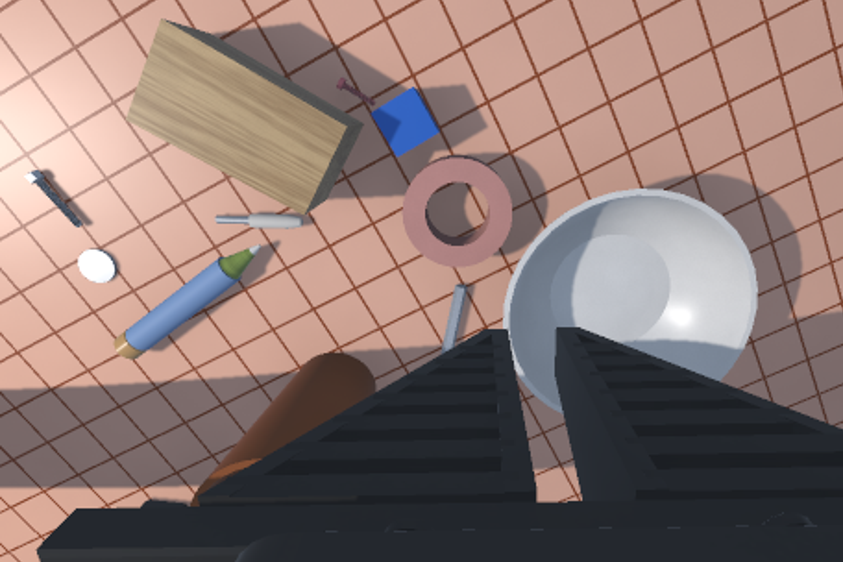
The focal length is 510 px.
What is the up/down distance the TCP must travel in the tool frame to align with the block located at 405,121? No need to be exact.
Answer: The block located at 405,121 is 4 cm up.
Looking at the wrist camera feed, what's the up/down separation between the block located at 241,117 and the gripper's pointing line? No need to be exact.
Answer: Should be 4 cm up.
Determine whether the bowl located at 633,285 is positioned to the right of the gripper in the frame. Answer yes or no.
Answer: Yes.
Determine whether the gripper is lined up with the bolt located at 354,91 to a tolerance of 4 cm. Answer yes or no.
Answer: No.
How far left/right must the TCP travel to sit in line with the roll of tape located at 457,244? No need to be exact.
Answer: From here, 2 cm left.
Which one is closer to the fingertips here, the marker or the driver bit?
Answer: The answer is the driver bit.
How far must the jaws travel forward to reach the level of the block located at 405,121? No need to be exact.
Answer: The block located at 405,121 is 15 cm ahead.
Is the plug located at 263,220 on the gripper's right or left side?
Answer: Pretty sure it's left.
